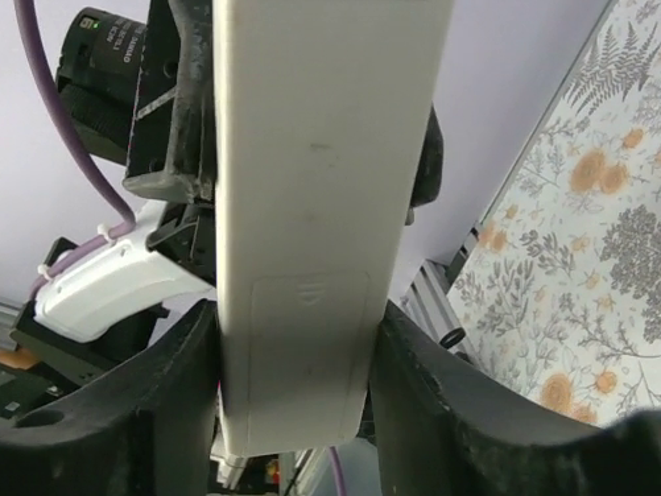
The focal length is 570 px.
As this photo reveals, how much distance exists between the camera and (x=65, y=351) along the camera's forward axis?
45.3cm

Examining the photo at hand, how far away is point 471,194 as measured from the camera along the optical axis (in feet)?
2.667

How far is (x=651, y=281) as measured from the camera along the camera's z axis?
45.4 cm

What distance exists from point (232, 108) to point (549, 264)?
0.545 metres

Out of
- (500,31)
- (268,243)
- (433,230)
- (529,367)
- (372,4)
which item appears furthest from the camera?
(433,230)

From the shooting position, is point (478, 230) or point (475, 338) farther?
point (478, 230)

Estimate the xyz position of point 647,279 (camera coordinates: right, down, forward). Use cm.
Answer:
(24.7, 2.4, 45.9)

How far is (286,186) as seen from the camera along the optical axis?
96mm

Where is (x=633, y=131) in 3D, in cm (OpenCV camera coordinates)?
(27.4, -10.6, 52.8)

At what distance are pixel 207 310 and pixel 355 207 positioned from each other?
1.81 inches

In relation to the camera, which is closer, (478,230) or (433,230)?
(478,230)

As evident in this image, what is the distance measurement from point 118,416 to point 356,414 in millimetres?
80

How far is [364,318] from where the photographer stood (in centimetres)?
12.0

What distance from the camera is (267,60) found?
0.266 feet

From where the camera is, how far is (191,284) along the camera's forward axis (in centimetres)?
36.1

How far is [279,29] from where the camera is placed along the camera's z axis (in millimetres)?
79

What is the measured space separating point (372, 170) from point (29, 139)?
75.3cm

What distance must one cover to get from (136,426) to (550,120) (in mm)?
680

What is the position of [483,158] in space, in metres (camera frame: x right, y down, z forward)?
(0.208, -0.122, 0.790)

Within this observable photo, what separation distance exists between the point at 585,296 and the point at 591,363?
0.210 ft

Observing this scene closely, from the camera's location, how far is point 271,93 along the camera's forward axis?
84 millimetres

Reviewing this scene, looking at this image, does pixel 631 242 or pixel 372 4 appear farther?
pixel 631 242

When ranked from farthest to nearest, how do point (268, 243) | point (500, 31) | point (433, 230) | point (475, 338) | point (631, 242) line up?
1. point (433, 230)
2. point (500, 31)
3. point (475, 338)
4. point (631, 242)
5. point (268, 243)
